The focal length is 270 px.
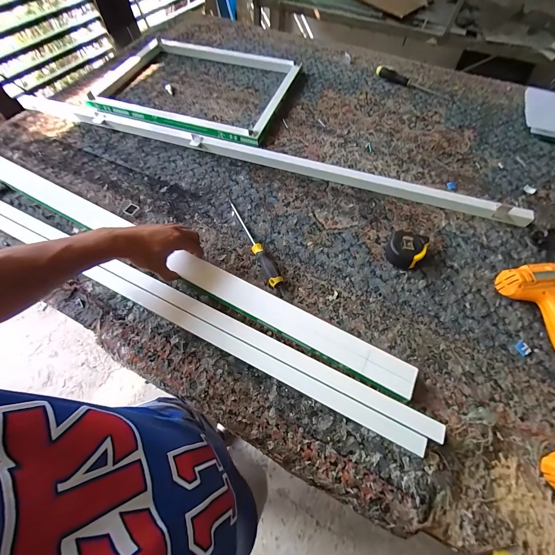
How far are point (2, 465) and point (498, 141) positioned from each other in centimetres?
107.9

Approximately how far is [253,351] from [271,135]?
1.899 feet

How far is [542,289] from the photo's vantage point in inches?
18.14

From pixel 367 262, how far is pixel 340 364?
0.220m

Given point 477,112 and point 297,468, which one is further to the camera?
point 477,112

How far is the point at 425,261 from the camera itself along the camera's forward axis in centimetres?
53.5

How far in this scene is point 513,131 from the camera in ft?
2.419

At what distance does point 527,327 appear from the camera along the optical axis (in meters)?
0.470

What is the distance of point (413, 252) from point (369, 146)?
37.1 cm

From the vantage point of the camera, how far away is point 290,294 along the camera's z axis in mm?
503

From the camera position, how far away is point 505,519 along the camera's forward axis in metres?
0.354

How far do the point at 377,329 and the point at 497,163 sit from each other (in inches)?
23.01

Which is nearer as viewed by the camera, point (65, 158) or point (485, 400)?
point (485, 400)

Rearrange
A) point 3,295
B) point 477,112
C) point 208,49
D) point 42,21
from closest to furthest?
point 3,295 → point 477,112 → point 208,49 → point 42,21

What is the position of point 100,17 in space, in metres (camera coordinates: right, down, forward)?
(-0.912, -1.340, 1.370)

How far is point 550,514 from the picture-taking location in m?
0.358

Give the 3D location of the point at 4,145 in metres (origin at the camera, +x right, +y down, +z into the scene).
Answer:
(-0.727, -0.351, 0.708)

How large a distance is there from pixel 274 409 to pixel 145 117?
32.48 inches

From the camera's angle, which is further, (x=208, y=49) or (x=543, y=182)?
(x=208, y=49)

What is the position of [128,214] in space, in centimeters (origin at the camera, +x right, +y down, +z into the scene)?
(-33.1, -14.1, 59.2)

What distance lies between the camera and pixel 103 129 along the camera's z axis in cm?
72.8

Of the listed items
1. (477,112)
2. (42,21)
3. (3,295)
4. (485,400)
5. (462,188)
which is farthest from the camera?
(42,21)

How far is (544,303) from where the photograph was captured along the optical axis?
18.06 inches
